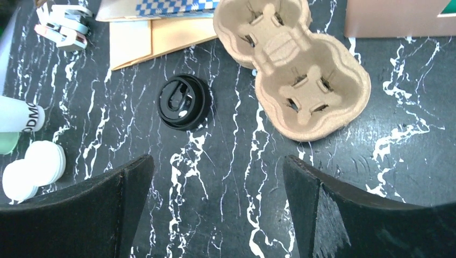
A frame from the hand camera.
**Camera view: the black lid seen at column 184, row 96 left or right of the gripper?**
left

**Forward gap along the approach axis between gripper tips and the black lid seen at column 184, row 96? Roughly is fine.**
182 millimeters

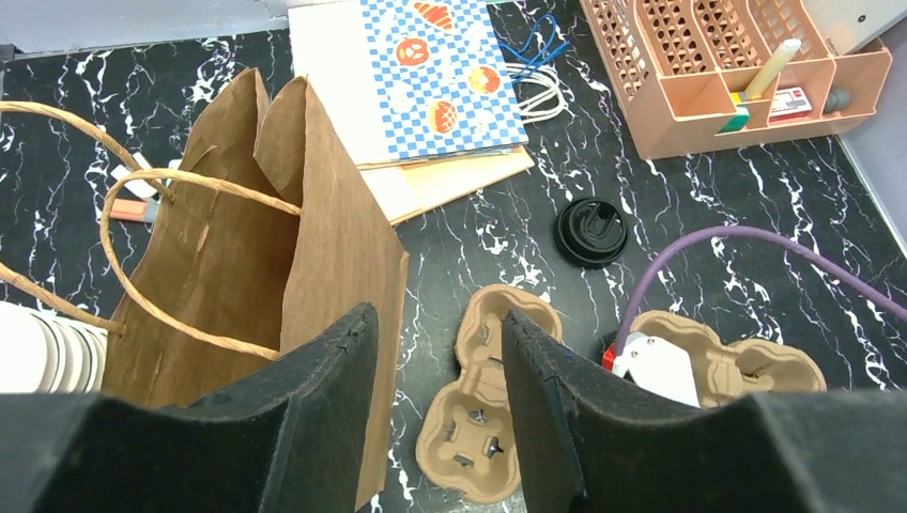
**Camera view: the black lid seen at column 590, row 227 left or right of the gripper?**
right

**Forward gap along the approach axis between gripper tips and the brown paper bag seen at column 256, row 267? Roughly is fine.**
138 millimeters

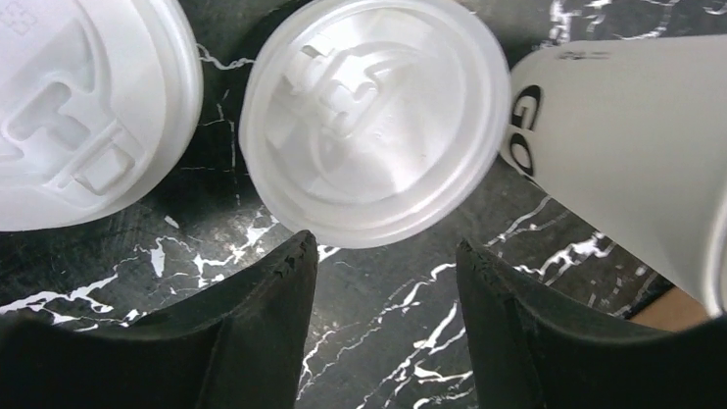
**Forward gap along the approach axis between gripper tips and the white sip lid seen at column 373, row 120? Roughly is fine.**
31 millimeters

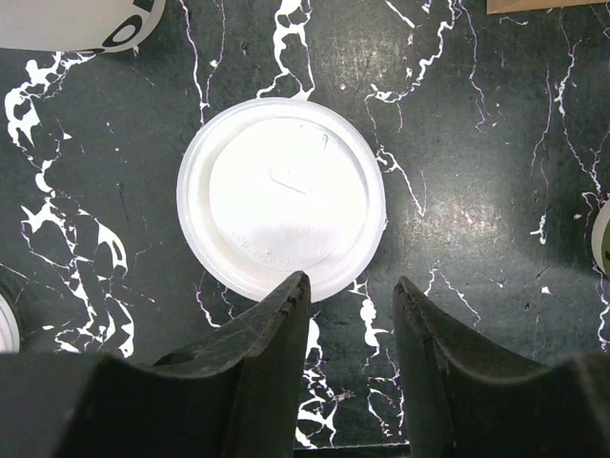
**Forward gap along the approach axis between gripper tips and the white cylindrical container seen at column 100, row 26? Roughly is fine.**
72 millimeters

